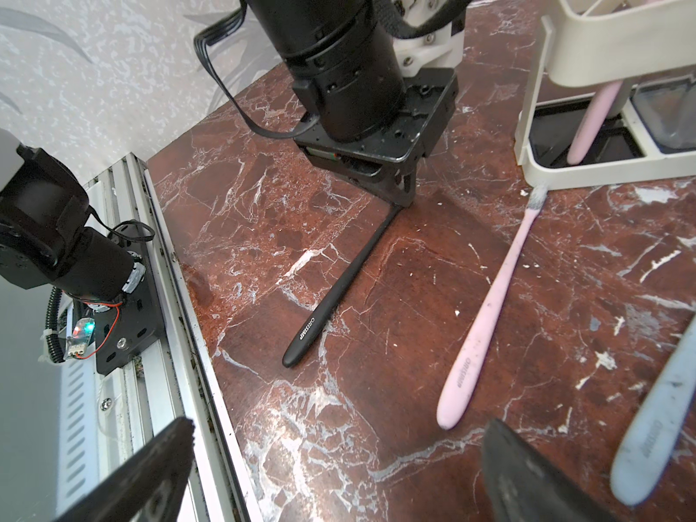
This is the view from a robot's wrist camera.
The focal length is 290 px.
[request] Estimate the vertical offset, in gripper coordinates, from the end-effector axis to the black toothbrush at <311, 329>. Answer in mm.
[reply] down by 60
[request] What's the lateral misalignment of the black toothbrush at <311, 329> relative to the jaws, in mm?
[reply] left by 20
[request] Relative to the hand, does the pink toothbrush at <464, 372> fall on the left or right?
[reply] right
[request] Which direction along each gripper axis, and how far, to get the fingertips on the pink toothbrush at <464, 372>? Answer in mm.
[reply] right by 80, down by 50, forward by 73
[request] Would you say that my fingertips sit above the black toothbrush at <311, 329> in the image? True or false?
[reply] False.
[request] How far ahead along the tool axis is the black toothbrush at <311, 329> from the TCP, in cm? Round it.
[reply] 12
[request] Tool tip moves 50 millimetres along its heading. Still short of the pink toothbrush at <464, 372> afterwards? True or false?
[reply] True.
